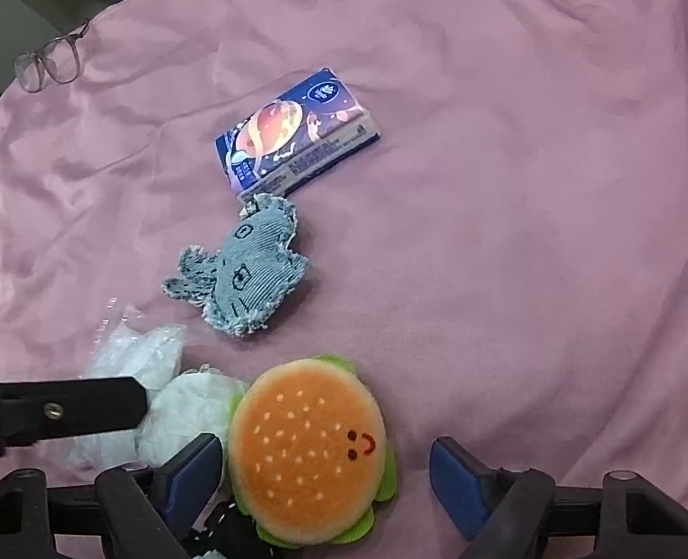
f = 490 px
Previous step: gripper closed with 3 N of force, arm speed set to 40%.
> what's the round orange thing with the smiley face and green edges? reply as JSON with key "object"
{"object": "plush hamburger"}
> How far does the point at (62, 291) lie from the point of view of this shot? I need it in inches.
That's 10.8 inches.
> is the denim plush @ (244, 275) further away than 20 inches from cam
no
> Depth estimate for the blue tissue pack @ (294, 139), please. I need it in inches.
Depth: 8.8 inches.
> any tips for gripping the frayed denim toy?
Grip it gently around the stuffed body rather than by the frayed edges.
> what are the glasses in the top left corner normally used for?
helping someone see clearly
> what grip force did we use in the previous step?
The gripper closed with 3 N of force.
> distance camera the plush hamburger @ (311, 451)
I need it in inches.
5.4 inches or so.
